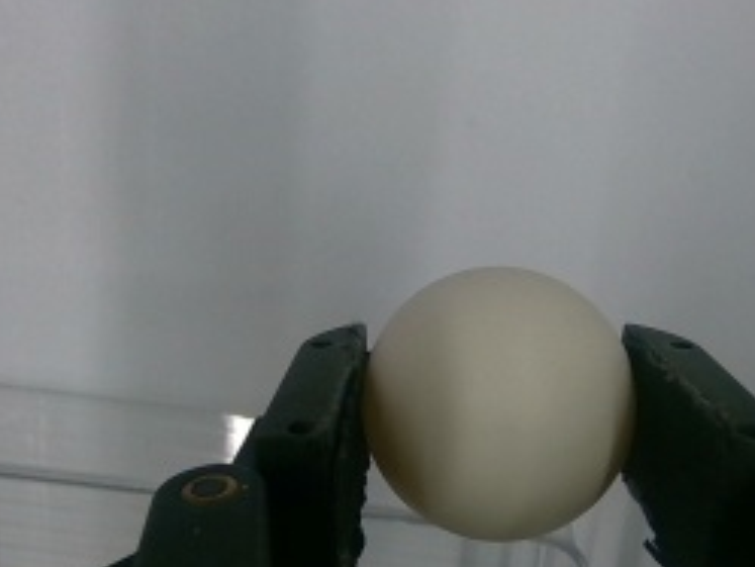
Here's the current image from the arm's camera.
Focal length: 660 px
Question: To pick up the white ball, how wide is it across? Roughly is fine.
Answer: Probably around 33 mm.

Question: At what distance from the camera does the white ball appear? Roughly is fine.
Answer: The white ball sits about 75 mm away.

